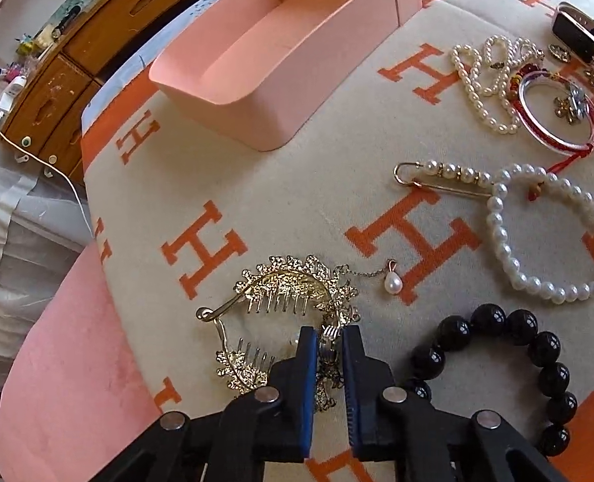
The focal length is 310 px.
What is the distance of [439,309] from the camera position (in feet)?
0.384

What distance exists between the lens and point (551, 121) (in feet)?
0.381

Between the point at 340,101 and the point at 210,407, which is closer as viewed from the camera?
the point at 210,407

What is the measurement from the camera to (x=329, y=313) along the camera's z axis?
131mm

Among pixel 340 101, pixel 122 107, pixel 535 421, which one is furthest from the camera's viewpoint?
pixel 122 107

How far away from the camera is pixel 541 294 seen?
9.9 cm

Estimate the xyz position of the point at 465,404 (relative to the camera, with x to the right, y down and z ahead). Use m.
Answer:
(0.070, 0.069, 0.101)

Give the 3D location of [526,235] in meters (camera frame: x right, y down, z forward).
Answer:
(0.104, -0.004, 0.110)

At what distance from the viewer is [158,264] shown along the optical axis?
0.589 feet

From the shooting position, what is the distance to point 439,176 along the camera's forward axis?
0.433ft

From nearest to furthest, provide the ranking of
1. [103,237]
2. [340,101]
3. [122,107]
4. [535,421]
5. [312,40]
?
1. [535,421]
2. [312,40]
3. [340,101]
4. [103,237]
5. [122,107]

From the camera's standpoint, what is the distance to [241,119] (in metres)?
0.143

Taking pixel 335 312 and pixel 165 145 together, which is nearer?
pixel 335 312

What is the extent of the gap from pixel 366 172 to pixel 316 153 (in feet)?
0.100

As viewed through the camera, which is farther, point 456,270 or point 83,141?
point 83,141

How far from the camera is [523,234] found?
111 mm

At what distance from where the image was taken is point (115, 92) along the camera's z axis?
294mm

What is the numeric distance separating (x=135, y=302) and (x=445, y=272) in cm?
18.4

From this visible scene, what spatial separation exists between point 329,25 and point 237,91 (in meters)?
0.088

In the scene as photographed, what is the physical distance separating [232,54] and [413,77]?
149 mm

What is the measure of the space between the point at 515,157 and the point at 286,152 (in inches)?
4.89

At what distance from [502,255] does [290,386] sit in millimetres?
102

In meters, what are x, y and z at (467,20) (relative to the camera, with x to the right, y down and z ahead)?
(0.119, -0.168, 0.154)
